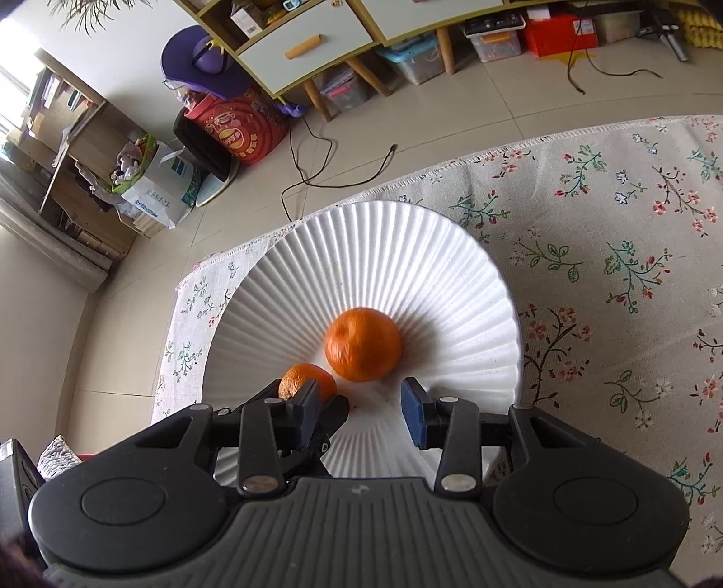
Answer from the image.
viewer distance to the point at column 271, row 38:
25.9 inches.
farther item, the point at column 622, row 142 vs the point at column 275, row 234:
The point at column 275, row 234.
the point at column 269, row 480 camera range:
2.3 inches.
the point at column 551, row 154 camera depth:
7.1 inches.
